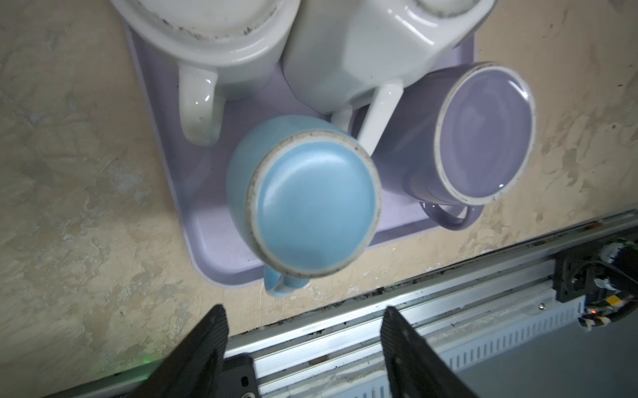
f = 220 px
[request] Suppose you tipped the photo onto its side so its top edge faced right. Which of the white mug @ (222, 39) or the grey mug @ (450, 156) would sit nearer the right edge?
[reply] the white mug
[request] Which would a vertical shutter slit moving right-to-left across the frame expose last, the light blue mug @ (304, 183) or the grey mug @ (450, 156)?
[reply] the light blue mug
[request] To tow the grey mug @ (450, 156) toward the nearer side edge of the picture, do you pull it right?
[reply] yes
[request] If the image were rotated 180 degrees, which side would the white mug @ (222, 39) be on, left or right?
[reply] right
